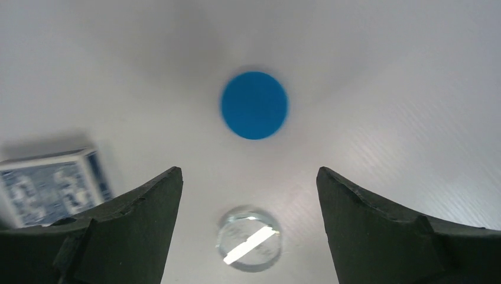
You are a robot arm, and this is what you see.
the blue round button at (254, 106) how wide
About 2.0 inches.
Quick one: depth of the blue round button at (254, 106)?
About 7.5 inches.
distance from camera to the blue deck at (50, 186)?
About 8.3 inches.
